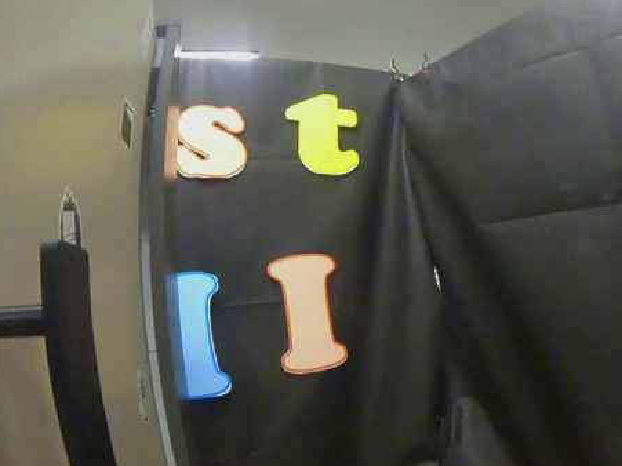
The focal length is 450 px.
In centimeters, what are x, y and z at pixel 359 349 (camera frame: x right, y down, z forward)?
(11.2, 31.0, 99.7)

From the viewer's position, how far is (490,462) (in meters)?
0.801

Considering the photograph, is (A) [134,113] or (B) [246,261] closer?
(A) [134,113]

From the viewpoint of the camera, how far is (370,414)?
97.0 cm

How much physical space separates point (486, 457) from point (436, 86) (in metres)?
1.047

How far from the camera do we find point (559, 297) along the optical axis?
2.264 feet

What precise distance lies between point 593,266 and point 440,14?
1.225 metres

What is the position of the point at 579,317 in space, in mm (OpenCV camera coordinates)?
(464, 151, 647)

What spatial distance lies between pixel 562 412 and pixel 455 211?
543 millimetres

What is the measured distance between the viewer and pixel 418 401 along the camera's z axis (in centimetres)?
95.6

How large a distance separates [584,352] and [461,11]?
1.418 metres

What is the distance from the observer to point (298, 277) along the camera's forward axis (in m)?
0.997

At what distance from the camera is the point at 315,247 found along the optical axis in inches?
40.56

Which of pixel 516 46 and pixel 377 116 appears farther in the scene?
pixel 377 116

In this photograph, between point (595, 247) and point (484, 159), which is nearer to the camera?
point (595, 247)

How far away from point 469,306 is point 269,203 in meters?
0.526

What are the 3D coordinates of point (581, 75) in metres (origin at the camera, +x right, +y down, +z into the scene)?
(0.496, -0.369, 0.683)

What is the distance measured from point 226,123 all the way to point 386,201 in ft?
1.509

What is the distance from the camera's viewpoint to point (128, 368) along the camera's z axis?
12.15 inches

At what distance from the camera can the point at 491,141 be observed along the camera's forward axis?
34.70 inches

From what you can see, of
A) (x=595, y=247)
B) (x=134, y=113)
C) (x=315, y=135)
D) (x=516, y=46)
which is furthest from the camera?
(x=315, y=135)

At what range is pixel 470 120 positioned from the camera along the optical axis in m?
0.942

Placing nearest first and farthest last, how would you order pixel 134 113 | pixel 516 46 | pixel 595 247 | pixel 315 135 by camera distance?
pixel 134 113 < pixel 595 247 < pixel 516 46 < pixel 315 135
